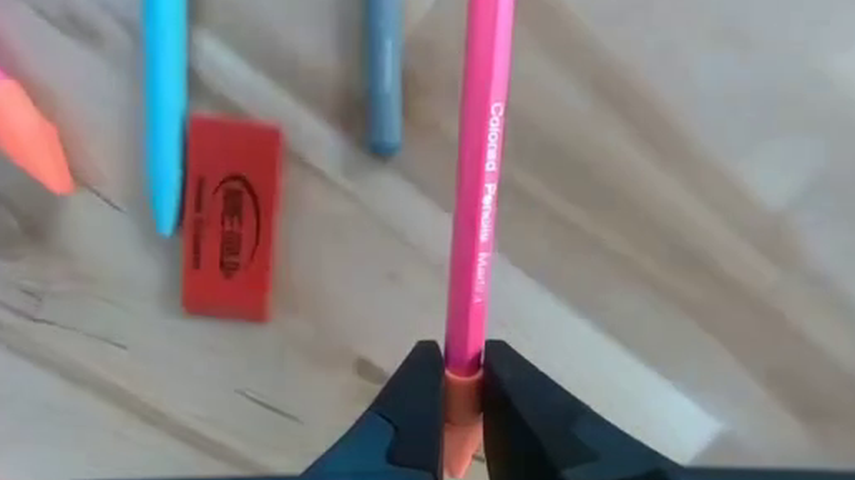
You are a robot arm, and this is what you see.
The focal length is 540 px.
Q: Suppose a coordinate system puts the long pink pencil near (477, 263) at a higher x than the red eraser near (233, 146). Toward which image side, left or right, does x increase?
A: right
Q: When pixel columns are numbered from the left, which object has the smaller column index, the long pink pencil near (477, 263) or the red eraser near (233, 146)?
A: the red eraser
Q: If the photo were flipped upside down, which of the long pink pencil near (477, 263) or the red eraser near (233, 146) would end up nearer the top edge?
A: the long pink pencil
